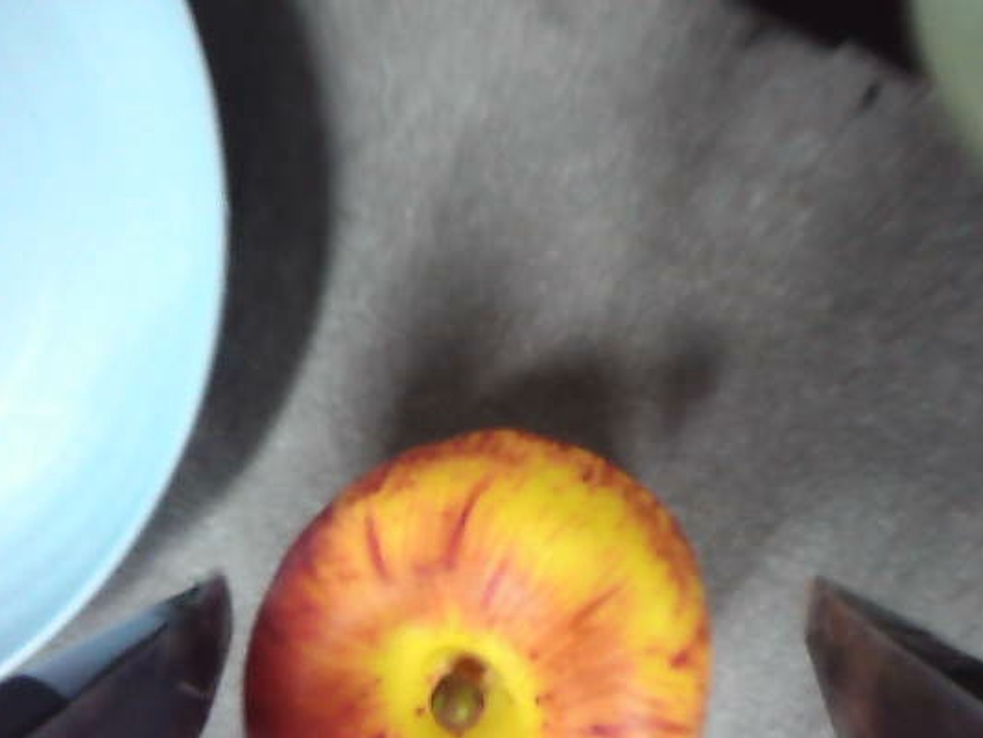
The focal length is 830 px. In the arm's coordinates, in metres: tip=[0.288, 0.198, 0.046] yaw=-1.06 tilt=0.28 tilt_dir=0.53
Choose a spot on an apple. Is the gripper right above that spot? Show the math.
Apple: at (482, 646)
Spot straight below the gripper: (522, 600)
Offset right in the picture ≈ -0.005 m
Offset up in the picture ≈ 0.002 m
Picture right, in the arm's axes = (cos(yaw), sin(yaw)) = (cos(-1.06), sin(-1.06)) = (0.489, -0.872)
Picture up, in the arm's axes = (-sin(yaw), cos(yaw)) = (0.872, 0.489)
Move = offset right × picture right + offset up × picture up = -0.005 × (0.489, -0.872) + 0.002 × (0.872, 0.489) = (-0.001, 0.005) m
New position = tip + move = (0.288, 0.198) + (-0.001, 0.005) = (0.287, 0.203) m
Distance to move = √((-0.001)² + 0.005²) = 0.005 m
Lined up (within 0.02 m)? 0.005 < 0.02, so yes
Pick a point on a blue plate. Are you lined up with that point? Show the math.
Blue plate: at (32, 314)
Spot straight below the gripper: (522, 600)
Offset right in the picture ≈ -0.093 m
Offset up in the picture ≈ 0.046 m
Picture right, in the arm's axes = (cos(yaw), sin(yaw)) = (cos(-1.06), sin(-1.06)) = (0.489, -0.872)
Picture up, in the arm's axes = (-sin(yaw), cos(yaw)) = (0.872, 0.489)
Move = offset right × picture right + offset up × picture up = -0.093 × (0.489, -0.872) + 0.046 × (0.872, 0.489) = (-0.005, 0.104) m
New position = tip + move = (0.288, 0.198) + (-0.005, 0.104) = (0.283, 0.302) m
Distance to move = √((-0.005)² + 0.104²) = 0.104 m
Lined up (within 0.02 m)? 0.104 ≥ 0.02, so no
